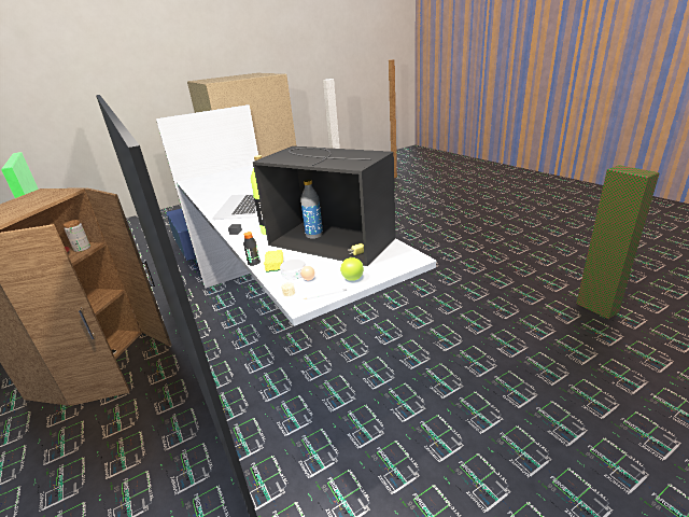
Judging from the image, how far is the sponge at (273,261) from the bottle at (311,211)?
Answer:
Somewhere around 0.26 metres.
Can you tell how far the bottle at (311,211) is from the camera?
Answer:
1.51 metres or so.
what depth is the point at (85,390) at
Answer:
About 1.92 metres.
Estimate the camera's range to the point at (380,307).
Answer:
2.45 metres.
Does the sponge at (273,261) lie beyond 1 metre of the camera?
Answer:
Yep.
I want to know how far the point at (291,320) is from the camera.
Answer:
The point at (291,320) sits about 1.15 metres away.
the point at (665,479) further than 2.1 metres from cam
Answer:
Nope.
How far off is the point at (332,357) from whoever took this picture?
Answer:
Looks like 2.10 metres.
